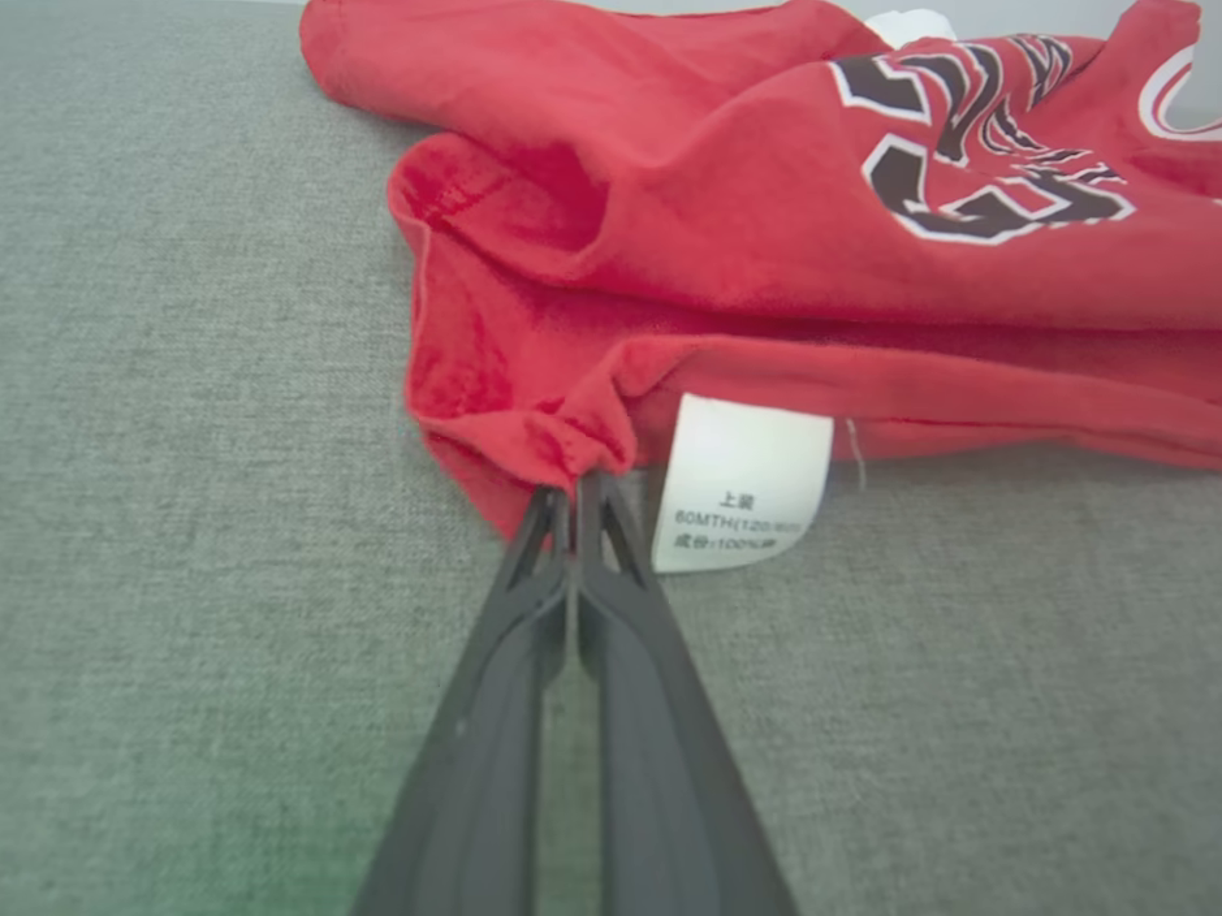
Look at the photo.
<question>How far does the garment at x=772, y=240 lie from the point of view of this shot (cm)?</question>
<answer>12.9 centimetres</answer>
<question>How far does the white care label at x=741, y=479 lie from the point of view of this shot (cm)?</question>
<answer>11.2 centimetres</answer>
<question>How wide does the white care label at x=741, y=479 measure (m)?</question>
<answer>0.029 metres</answer>
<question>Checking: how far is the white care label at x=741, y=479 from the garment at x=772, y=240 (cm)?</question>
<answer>5.4 centimetres</answer>
